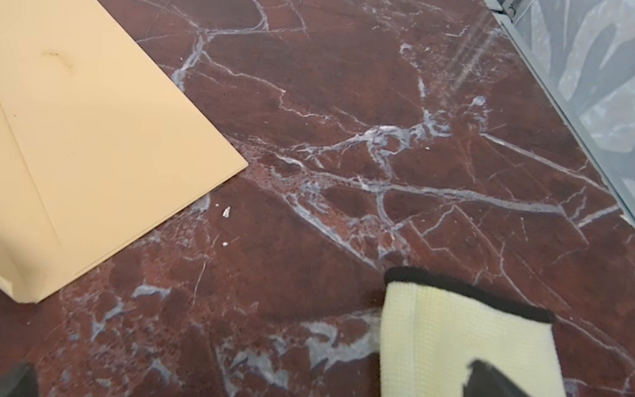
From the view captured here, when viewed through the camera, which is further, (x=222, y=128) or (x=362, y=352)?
(x=222, y=128)

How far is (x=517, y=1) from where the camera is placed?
1.546ft

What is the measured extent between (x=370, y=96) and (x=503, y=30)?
0.186 metres

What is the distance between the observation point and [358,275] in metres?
0.210

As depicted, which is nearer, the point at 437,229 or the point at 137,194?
the point at 137,194

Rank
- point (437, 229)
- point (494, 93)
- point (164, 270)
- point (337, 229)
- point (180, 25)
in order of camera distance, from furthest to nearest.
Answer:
point (494, 93) → point (180, 25) → point (437, 229) → point (337, 229) → point (164, 270)

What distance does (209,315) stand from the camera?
0.577 feet

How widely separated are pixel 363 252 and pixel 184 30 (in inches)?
6.83

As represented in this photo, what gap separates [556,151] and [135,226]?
27.5 cm

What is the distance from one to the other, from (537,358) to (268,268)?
111mm

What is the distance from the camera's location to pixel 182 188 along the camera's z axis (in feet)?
0.649

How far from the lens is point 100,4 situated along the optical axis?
0.250 meters

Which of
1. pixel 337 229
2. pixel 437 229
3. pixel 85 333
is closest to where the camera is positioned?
pixel 85 333

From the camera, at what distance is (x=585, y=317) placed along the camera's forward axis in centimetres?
24.1

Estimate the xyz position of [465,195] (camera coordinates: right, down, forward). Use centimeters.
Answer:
(8.1, -0.3, 26.2)

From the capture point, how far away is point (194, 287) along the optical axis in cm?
17.9

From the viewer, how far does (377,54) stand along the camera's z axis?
0.314 m

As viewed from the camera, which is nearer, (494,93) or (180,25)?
(180,25)

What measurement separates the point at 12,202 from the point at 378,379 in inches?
6.54

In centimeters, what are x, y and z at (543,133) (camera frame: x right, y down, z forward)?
(15.2, -4.4, 32.2)

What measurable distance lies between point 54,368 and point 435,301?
0.148m

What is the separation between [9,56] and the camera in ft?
0.665

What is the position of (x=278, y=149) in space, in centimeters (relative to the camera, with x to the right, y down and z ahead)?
(-2.3, -2.6, 23.5)
